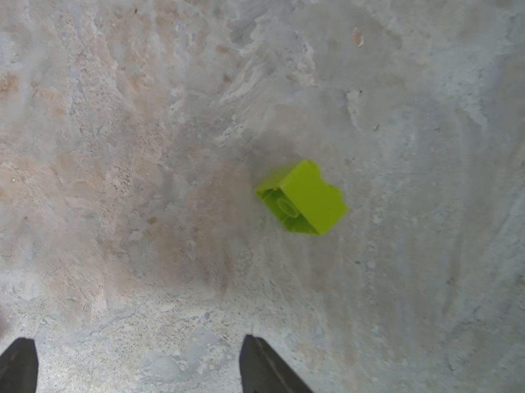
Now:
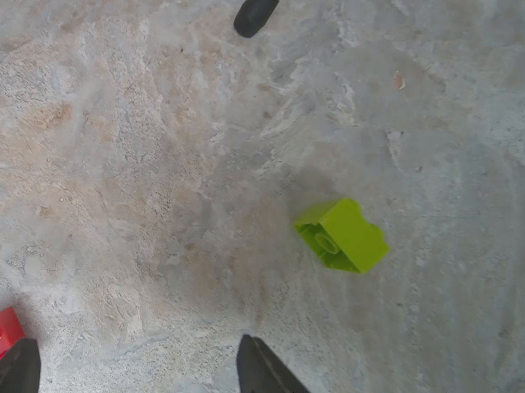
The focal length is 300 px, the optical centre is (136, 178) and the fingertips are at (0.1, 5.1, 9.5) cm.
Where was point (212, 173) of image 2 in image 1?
[173, 142]
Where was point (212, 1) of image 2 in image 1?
out of view
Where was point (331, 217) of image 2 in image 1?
[292, 180]
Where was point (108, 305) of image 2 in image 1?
[70, 287]
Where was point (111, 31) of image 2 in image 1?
out of view
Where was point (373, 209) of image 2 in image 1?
[333, 170]
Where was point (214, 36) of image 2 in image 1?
out of view
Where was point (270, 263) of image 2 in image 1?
[233, 232]
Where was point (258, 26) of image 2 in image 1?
out of view
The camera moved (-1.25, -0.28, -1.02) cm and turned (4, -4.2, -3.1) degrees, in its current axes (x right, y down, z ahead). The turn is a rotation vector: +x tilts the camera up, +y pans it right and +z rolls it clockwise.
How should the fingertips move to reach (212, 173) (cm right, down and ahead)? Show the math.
Match in image 1: (173, 142)
Lens distortion: small, but non-square pixels can throw off triangulation
Estimated depth ≈ 19.3 cm
Right of the camera = (x - centre x) × depth / focal length = (212 - 136) × 19.3 / 300 = 4.9 cm
Down from the camera = (y - centre y) × depth / focal length = (173 - 178) × 19.3 / 300 = -0.3 cm
From the fingertips = (right, down, depth) - fingertips = (4.9, -0.3, 19.3) - (0.1, 5.1, 9.5) = (4.8, -5.4, 9.8) cm
Would the fingertips close on that exact spot? no
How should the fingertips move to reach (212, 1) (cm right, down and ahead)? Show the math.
Match in image 1: out of view, so can't triangulate
Estimated depth ≈ 21.1 cm
Right of the camera ≈ 5.4 cm
Down from the camera ≈ -11.7 cm
From the fingertips = (right, down, depth) - fingertips = (5.4, -11.7, 21.1) - (0.1, 5.1, 9.5) = (5.3, -16.8, 11.6) cm
Would the fingertips close on that exact spot? no
